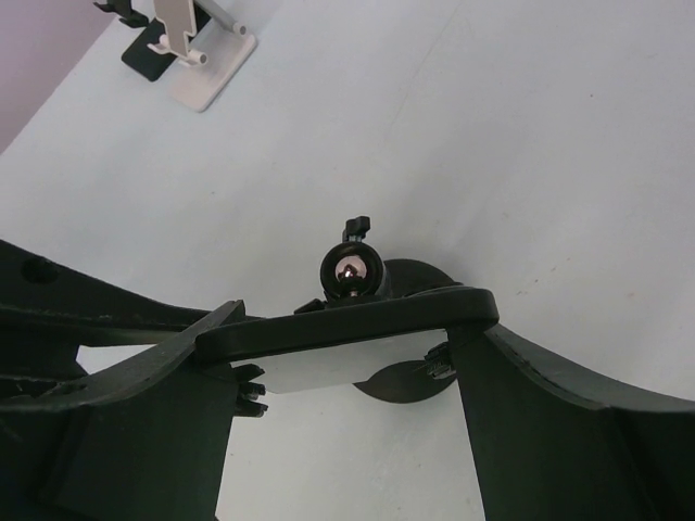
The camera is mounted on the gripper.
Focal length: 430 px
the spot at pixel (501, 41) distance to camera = 0.39 m
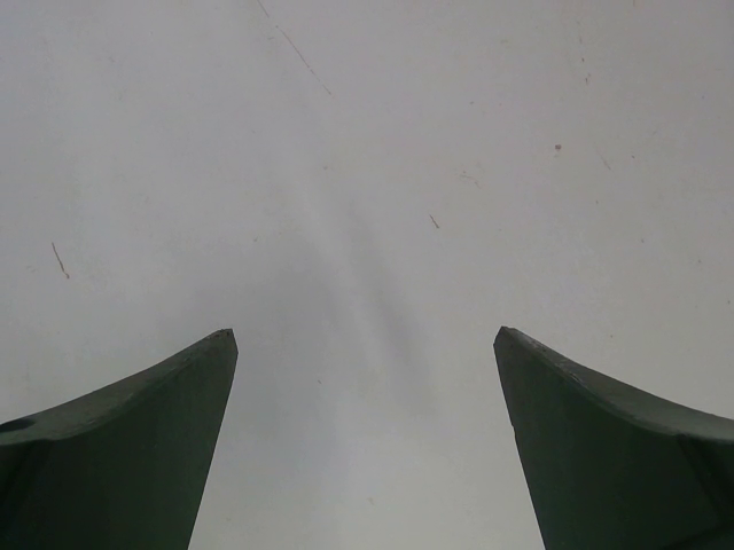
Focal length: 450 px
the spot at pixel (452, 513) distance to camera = 0.28 m
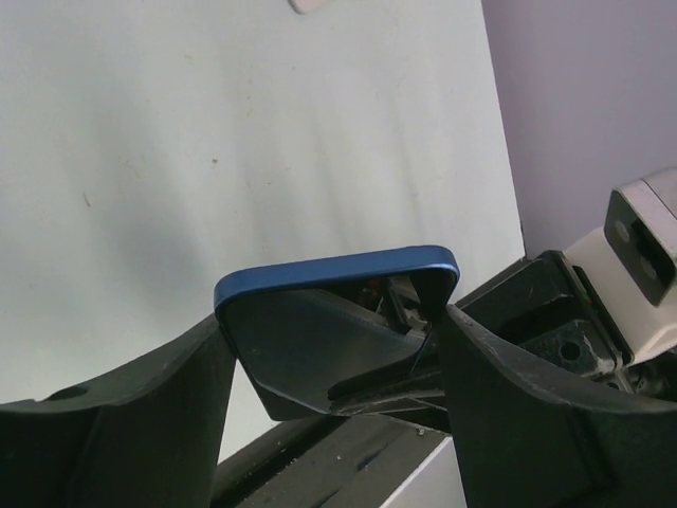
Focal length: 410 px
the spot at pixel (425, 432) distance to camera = 0.53 m
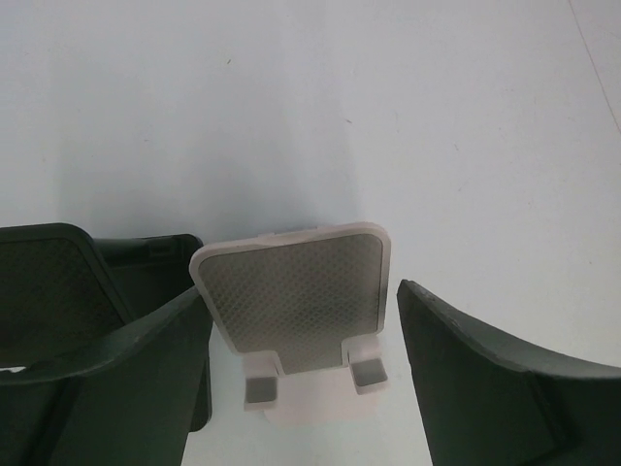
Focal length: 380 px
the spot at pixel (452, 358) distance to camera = 0.09 m
